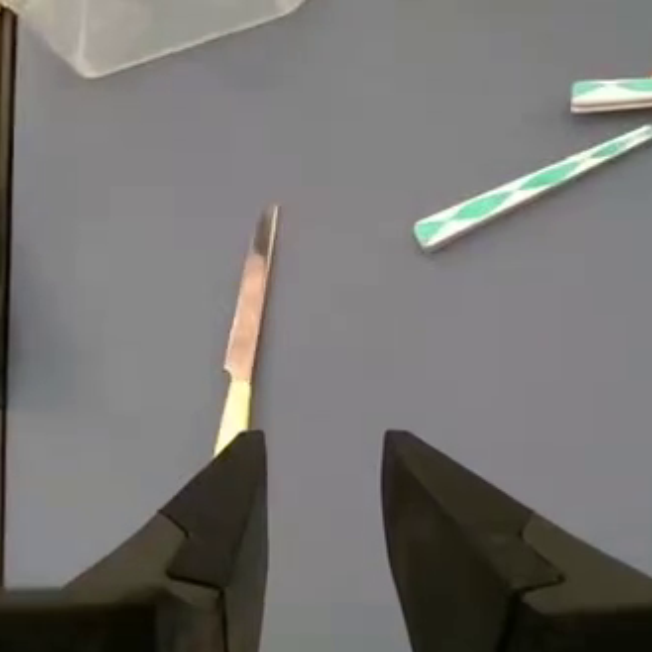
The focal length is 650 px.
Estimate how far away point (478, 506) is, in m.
0.075
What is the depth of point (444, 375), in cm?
30.3
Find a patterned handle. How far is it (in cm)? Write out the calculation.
Location: (454, 220)
Edges: (416, 239), (648, 141)
Span in pixels = √((648 − 416)² + (239 − 141)²) = 252 px
Actual span ≈ 11.7 cm
Distance from the camera = focal length × actual span / span in pixels = 650 × 11.7 / 252 = 30.2 cm
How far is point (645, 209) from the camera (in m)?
0.296
